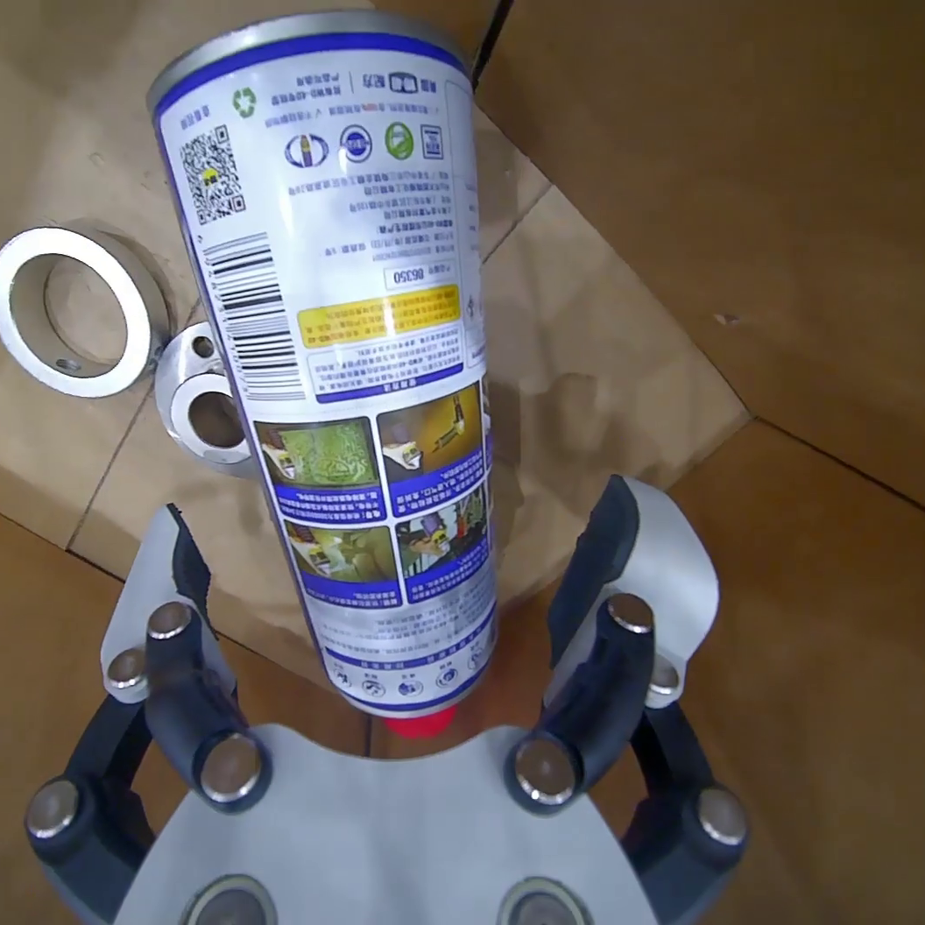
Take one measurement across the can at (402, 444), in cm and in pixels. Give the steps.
True size: about 15.2 cm
Opposite edges: (288, 17), (469, 692)
Apparent size = sqrt((469 - 288)^2 + (692 - 17)^2) = 699 px
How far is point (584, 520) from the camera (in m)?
0.176
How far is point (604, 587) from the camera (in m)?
0.078
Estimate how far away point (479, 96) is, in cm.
11.1
